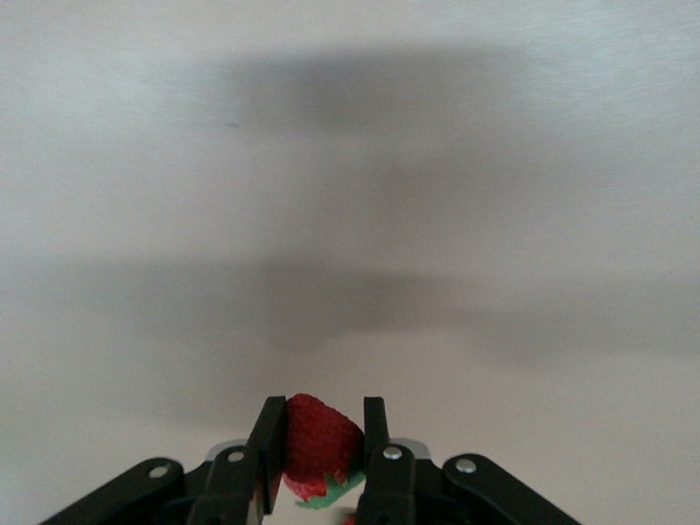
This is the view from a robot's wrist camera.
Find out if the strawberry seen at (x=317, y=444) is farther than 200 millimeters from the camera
nope
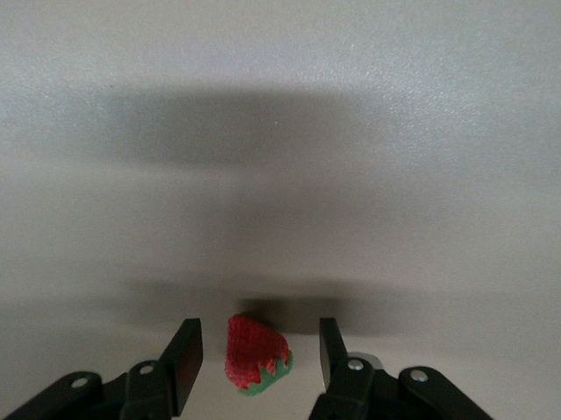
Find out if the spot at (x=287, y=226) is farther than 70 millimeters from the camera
yep
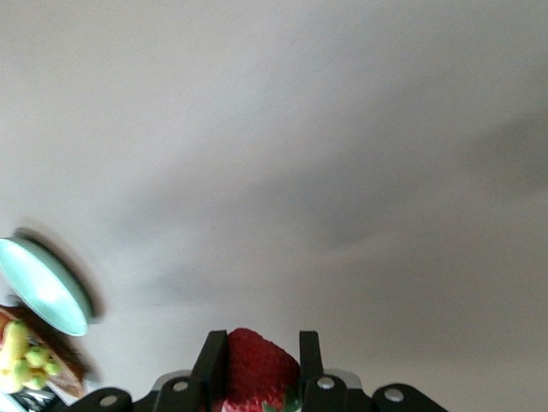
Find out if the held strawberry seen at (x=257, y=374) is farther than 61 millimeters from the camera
yep
